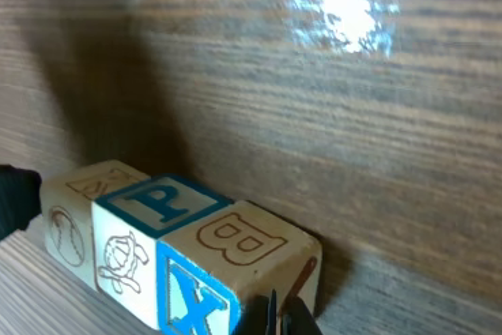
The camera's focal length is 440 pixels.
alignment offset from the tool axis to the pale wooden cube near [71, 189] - Left by 6.3 cm / up by 0.5 cm
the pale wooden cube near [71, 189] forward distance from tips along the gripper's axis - 4.6 cm
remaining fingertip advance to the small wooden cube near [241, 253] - 1.3 cm
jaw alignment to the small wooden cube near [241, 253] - Left by 0.8 cm / up by 0.7 cm
